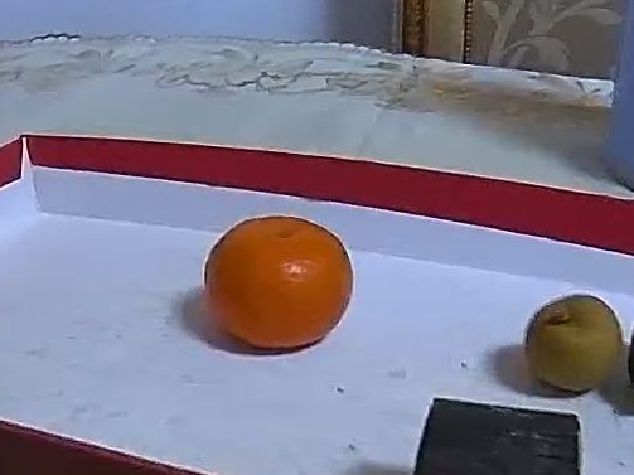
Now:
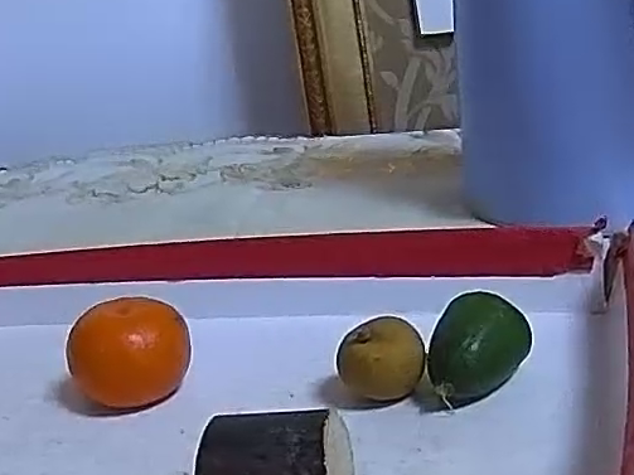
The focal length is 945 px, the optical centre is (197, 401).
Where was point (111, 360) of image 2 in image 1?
[263, 291]
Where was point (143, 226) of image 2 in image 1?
[248, 126]
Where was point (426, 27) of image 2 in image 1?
out of view
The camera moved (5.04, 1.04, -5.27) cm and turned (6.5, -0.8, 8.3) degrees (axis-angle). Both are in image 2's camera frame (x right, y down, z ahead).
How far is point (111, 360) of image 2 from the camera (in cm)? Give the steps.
Match in image 1: (263, 291)
Lens distortion: small
Without the rotation = (263, 291) rotated by (-6.5, 0.8, -8.3) degrees = (267, 389)
Disparity in x = 267 − 111 = 156 px
Pixels from centre = 267 − 197 = 70 px
Depth = (focal length × move right − pixels from centre × move ahead) / disparity = (945 × 5.04 − 70 × (-5.27)) / 156 = (4762.8 − (-368.9)) / 156 = 5131.7 / 156 = 32.9 cm
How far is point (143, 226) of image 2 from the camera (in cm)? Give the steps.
Match in image 1: (248, 126)
Lens distortion: too large to triangulate
Depth by eye ≈ 57.8 cm
